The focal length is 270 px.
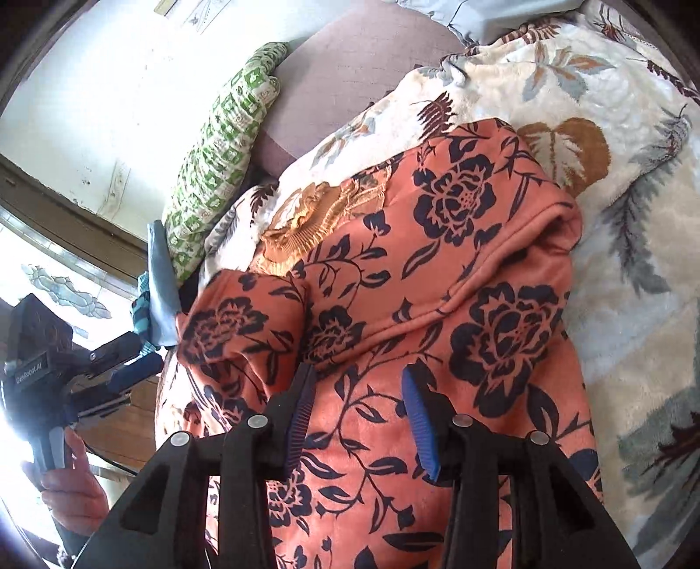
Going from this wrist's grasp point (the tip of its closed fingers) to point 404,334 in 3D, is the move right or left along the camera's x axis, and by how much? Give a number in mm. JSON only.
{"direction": "right", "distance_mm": 27}

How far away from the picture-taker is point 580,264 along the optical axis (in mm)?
113

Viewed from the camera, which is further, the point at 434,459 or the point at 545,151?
the point at 545,151

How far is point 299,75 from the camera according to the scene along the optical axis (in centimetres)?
38.4

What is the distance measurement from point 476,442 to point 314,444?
129 mm

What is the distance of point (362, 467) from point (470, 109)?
344mm

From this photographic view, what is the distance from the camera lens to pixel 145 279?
63.9cm

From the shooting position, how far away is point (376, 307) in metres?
0.168

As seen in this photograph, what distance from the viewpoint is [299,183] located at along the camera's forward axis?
432 millimetres

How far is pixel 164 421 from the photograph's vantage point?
464 mm

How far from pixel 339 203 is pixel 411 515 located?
281mm

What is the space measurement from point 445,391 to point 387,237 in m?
0.114

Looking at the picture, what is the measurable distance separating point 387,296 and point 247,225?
0.428 metres

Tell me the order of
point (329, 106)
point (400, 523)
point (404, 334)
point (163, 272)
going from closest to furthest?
point (400, 523)
point (404, 334)
point (329, 106)
point (163, 272)

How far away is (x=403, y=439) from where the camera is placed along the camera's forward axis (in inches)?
5.12

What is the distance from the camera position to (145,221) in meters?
0.946

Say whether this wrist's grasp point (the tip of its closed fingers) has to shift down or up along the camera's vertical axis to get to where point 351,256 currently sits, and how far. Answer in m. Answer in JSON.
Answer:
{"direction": "up", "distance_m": 0.068}

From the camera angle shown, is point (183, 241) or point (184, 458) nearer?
point (184, 458)

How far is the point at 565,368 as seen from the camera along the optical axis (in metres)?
0.089

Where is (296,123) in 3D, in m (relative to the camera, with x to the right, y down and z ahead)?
(-0.116, -0.350, 0.450)

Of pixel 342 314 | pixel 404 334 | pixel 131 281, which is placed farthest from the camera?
pixel 131 281

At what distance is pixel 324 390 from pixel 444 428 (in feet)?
0.356

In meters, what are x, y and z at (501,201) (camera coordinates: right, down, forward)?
(0.090, -0.059, 0.140)

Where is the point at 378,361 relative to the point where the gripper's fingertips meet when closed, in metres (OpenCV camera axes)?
(0.013, 0.000, 0.026)

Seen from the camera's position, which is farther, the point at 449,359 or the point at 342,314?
the point at 342,314

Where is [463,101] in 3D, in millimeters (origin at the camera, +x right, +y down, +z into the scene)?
(126, -229, 232)

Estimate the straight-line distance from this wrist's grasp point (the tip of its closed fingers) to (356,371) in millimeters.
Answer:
32
